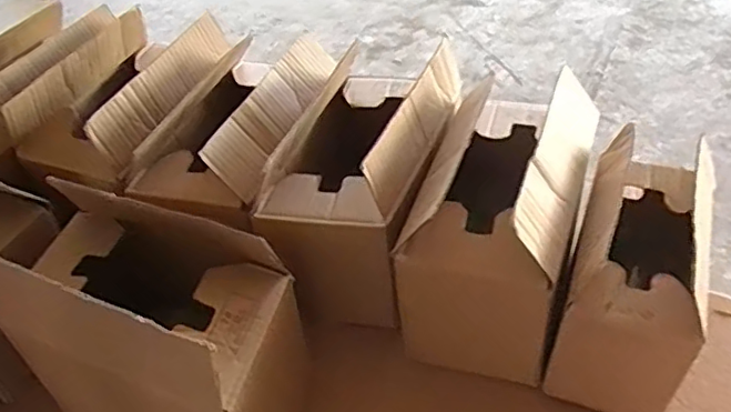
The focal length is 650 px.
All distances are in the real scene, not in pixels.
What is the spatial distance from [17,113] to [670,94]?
2036 millimetres

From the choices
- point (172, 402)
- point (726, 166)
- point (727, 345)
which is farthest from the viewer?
point (726, 166)

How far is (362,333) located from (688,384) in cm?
30.7

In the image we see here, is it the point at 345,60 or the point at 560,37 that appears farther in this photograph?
the point at 560,37

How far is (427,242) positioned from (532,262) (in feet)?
0.30

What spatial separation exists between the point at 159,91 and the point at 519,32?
1.98m

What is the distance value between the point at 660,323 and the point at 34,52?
0.68m

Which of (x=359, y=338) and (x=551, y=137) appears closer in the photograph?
(x=551, y=137)

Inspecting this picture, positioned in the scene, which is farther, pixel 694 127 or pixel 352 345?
pixel 694 127

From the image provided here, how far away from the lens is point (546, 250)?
511 mm

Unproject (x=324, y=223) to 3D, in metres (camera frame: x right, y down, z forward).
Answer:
(-0.038, 0.016, 0.592)

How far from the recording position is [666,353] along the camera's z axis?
1.693 feet

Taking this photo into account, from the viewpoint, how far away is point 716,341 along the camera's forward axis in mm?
634

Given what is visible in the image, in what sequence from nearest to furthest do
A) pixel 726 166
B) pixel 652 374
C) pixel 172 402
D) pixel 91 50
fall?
pixel 172 402 < pixel 652 374 < pixel 91 50 < pixel 726 166

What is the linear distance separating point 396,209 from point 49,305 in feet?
0.95

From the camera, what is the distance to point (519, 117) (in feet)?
2.11

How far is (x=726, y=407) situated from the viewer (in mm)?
592

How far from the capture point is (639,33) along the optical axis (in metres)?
2.42

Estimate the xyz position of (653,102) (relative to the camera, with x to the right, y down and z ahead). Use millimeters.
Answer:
(942, -338, 2120)

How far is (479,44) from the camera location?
7.968 feet

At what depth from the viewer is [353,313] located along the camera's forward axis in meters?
0.66

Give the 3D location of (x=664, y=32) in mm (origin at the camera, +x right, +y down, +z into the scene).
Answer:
(1124, -651, 2424)

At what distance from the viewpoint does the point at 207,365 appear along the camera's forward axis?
43.4cm
